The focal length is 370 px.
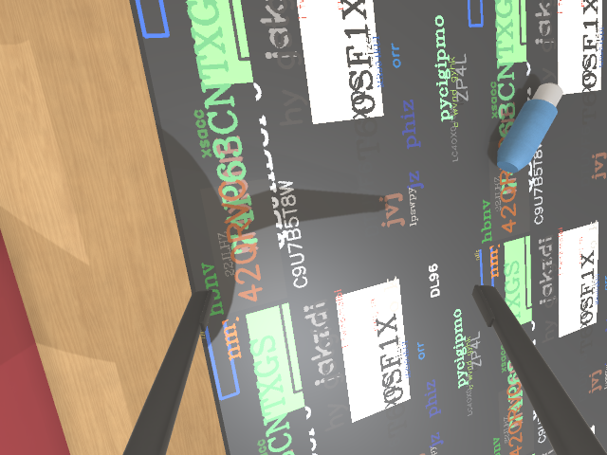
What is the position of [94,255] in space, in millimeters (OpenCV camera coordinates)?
(-439, 59, 775)

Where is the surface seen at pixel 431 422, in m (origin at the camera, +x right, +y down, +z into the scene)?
(0.076, 0.117, 0.222)

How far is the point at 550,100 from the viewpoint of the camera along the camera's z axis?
0.199 meters

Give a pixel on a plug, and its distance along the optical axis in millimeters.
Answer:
[529,128], 196 millimeters

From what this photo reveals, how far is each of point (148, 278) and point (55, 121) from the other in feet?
1.185

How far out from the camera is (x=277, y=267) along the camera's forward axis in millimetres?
174

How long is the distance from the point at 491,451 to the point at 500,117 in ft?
0.701

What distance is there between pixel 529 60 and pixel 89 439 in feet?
3.383

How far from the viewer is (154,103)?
14.7 centimetres

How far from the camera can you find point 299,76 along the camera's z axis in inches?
6.49

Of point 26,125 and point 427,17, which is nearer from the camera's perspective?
point 427,17

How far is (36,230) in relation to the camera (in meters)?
0.734

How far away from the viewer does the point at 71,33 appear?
2.325 feet

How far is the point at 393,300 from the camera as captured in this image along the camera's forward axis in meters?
0.200

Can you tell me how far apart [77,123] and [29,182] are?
0.478 feet

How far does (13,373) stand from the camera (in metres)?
0.650

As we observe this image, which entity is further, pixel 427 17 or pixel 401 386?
pixel 401 386

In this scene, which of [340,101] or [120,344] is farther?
[120,344]
